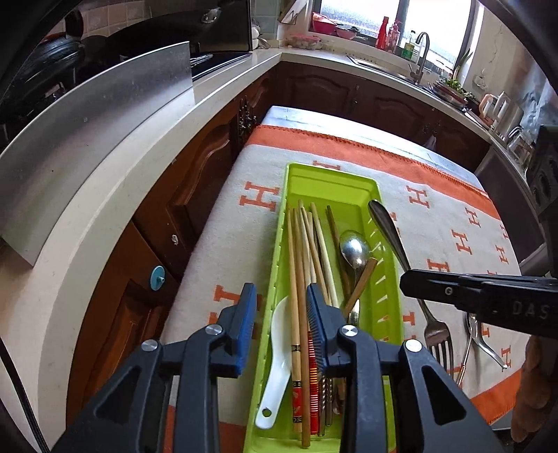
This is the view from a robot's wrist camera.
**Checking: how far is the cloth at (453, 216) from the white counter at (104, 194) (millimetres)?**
about 504 mm

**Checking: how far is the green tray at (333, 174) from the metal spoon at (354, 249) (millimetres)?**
about 96 mm

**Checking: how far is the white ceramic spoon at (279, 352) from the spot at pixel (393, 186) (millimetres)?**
about 310 mm

